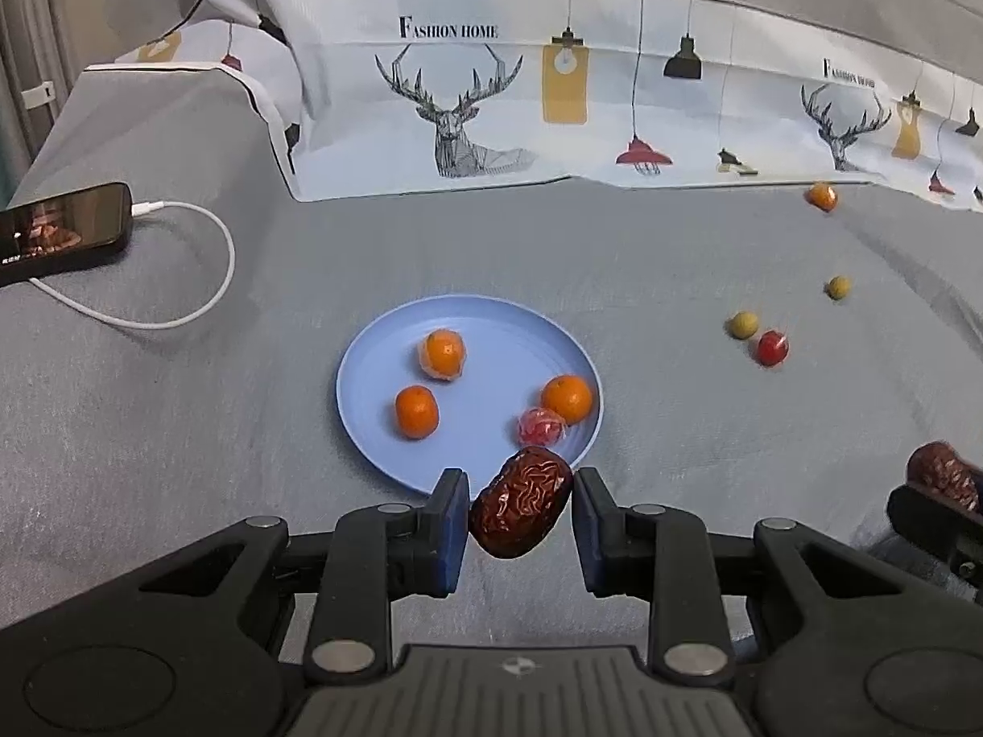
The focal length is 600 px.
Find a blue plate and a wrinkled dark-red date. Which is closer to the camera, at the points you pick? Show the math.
Blue plate: at (516, 350), depth ≈ 49.2 cm
Wrinkled dark-red date: at (516, 510), depth ≈ 13.2 cm
Depths: 13.2 < 49.2
Closer: wrinkled dark-red date
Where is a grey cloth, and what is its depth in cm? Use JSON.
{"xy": [64, 448], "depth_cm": 22.9}
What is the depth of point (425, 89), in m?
0.699
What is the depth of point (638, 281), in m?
0.589
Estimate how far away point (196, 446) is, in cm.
31.6
